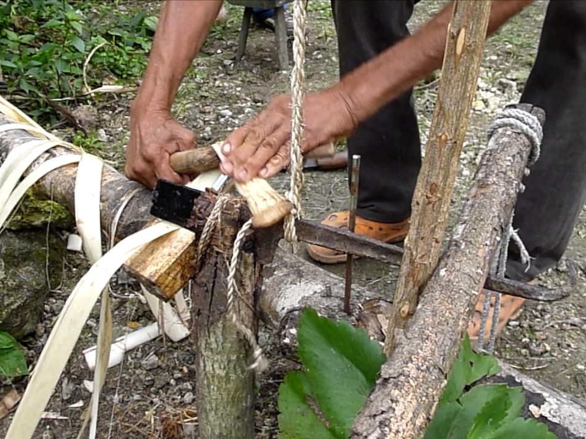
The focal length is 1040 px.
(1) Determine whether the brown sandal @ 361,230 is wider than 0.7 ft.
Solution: no
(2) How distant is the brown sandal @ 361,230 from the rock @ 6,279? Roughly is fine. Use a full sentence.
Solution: In the real scene, the rock @ 6,279 and the brown sandal @ 361,230 are separated by 3 ft, point to point.
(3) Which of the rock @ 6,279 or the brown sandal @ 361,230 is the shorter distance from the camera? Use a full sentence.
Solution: Of the rock @ 6,279 and the brown sandal @ 361,230, the shallower in depth is the rock.
